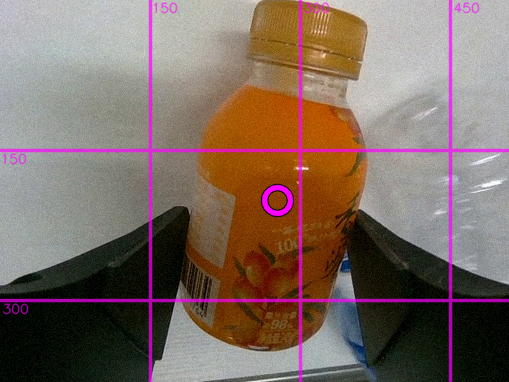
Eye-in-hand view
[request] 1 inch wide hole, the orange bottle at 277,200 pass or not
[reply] No
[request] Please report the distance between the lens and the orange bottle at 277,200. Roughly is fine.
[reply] ~4 inches
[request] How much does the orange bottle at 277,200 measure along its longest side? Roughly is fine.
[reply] ~4 inches
